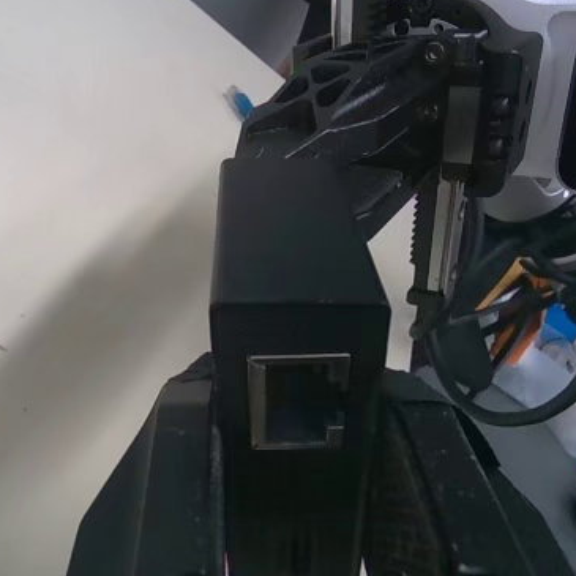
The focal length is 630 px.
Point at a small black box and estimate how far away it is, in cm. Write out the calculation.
Position in the image: (300, 308)
Endpoints: (216, 386), (376, 386)
Apparent size = 376 - 216 = 160 px
Real size ≈ 1.8 cm
Depth = focal length * real size / apparent size = 630 * 1.8 / 160 = 7.1 cm
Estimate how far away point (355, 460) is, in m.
0.076
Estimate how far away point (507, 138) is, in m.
0.146
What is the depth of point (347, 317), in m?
0.069
